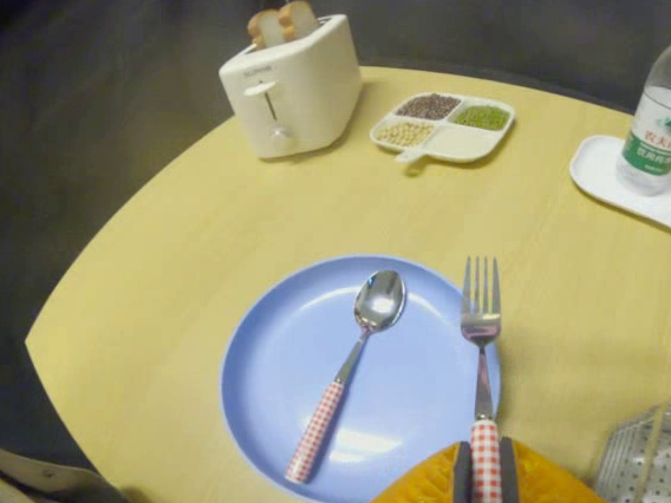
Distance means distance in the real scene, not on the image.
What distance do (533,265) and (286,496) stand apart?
302mm

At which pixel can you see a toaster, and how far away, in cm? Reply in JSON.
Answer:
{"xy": [292, 85], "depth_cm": 40.9}

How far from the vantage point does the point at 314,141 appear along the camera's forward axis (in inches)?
18.73

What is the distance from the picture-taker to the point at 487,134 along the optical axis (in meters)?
0.411

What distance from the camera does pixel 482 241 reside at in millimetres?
330

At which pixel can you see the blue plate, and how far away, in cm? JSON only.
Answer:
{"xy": [282, 374], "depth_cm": 29.8}

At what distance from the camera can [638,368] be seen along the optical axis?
8.19 inches

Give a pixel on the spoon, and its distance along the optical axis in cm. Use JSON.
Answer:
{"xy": [347, 370], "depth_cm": 27.9}

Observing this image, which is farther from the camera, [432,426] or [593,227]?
[593,227]

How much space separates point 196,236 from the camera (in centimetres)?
46.6

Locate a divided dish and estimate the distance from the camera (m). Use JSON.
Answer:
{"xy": [443, 126], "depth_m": 0.438}

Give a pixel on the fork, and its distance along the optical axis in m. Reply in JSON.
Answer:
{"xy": [481, 334], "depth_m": 0.187}

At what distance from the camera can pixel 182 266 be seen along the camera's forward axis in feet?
1.450

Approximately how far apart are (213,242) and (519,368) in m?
0.361

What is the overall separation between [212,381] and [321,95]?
1.205 feet

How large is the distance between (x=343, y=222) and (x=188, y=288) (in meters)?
0.193

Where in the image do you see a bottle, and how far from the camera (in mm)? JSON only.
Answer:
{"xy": [668, 108], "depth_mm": 229}

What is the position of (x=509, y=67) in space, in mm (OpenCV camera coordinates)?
(257, -374, 550)

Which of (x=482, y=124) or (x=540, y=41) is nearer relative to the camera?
(x=482, y=124)

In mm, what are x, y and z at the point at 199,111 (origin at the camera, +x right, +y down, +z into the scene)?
(-386, -400, 888)

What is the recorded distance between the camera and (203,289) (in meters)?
0.404

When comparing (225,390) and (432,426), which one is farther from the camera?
(225,390)

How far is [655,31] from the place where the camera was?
1.069ft
